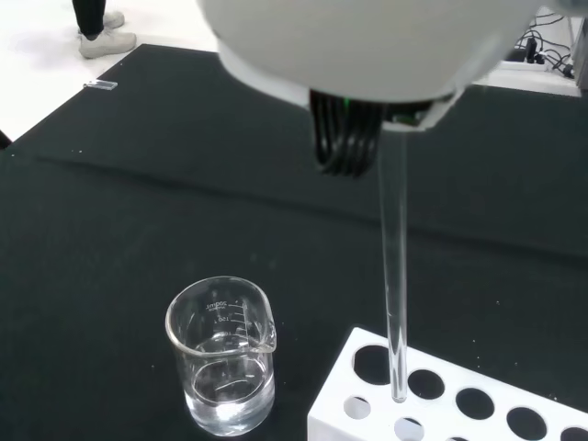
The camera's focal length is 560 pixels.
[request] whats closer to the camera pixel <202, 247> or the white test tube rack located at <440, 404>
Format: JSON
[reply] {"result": "white test tube rack located at <440, 404>"}
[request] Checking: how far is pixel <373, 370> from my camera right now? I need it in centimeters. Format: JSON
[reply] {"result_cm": 34}
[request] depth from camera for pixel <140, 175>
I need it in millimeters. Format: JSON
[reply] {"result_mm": 649}
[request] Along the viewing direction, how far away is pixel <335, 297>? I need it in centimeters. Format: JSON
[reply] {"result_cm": 50}
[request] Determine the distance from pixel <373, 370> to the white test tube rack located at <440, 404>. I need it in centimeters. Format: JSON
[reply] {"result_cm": 4}
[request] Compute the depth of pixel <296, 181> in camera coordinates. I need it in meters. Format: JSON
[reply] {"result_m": 0.64}
